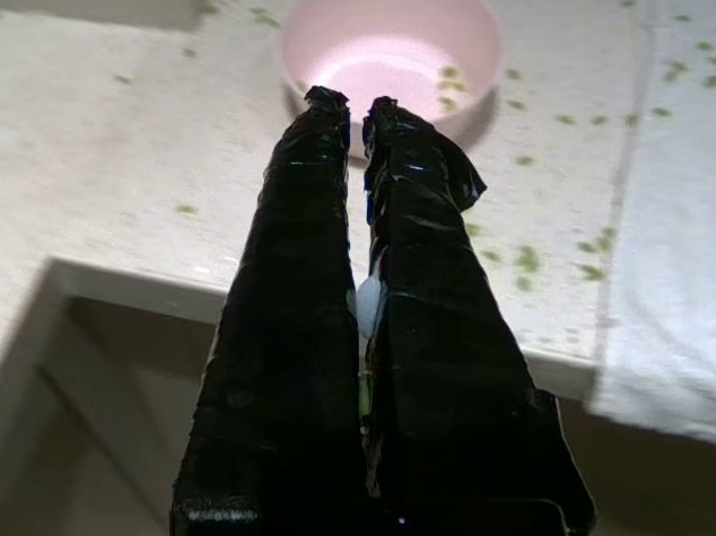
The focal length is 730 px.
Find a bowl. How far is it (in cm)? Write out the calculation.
Location: (391, 29)
Opposite edges: (284, 72), (502, 45)
Size in pixels = √((502 - 284)² + (72 - 45)²) = 220 px
True size ≈ 12.3 cm
Depth = focal length · true size / size in pixels = 730 · 12.3 / 220 = 40.8 cm
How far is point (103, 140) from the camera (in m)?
0.423
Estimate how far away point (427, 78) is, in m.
0.447
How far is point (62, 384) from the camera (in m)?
0.412
